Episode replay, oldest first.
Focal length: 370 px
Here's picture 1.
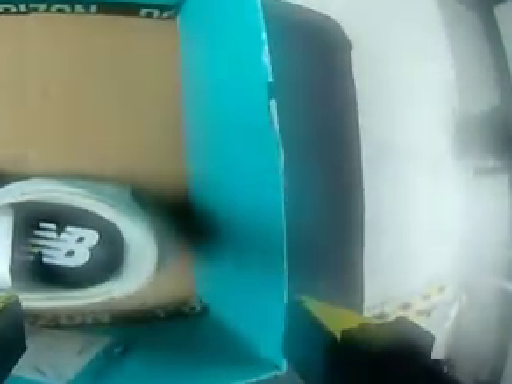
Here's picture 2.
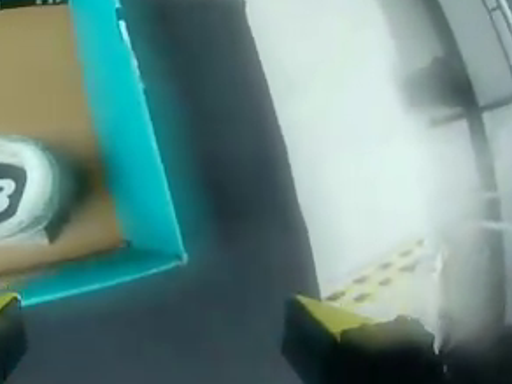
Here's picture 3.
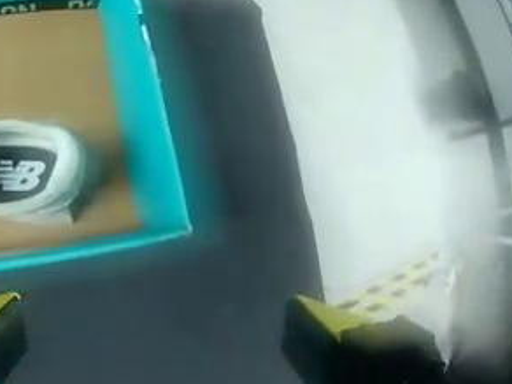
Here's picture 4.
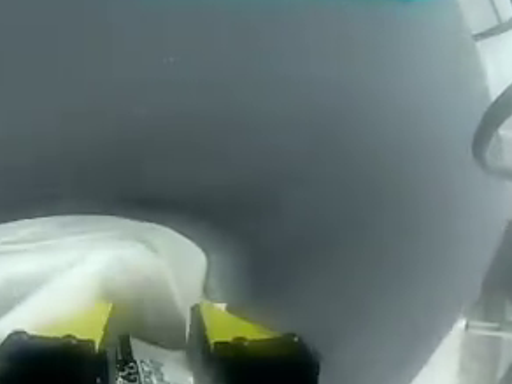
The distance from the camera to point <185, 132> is 0.187 m.
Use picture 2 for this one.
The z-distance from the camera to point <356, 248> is 1.590 m.
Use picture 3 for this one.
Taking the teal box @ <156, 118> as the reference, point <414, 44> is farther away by 1.703 m.
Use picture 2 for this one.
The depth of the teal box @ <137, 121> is 0.216 m.
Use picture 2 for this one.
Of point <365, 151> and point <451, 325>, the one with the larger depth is point <451, 325>.
